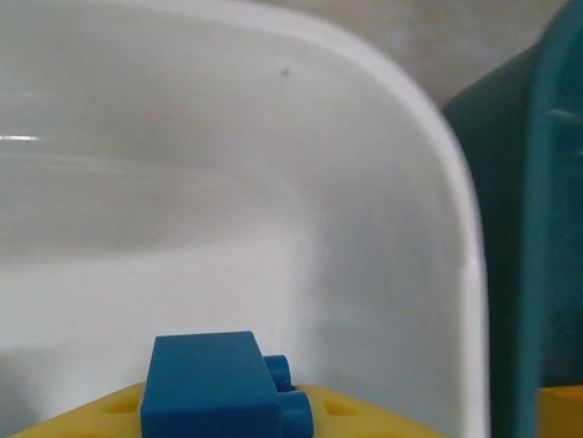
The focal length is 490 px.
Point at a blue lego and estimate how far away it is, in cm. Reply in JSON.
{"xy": [225, 417], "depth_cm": 6.7}
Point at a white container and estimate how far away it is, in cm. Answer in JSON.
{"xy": [93, 166], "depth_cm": 14.5}
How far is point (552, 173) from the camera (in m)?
0.187
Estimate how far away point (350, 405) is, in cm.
8.1
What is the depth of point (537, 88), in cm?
11.1
